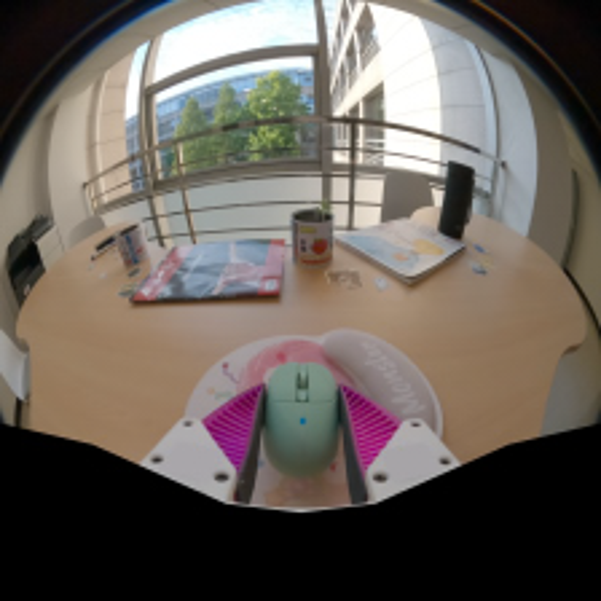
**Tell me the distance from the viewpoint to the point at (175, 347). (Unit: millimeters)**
About 271 mm.

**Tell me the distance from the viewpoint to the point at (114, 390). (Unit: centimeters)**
It's 20.7 cm away.

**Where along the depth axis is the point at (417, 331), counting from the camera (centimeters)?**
About 28.2 cm.

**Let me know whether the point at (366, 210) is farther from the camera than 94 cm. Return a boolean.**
true

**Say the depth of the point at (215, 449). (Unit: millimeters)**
76 mm.

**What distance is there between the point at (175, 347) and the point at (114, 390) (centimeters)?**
About 11.3 cm.

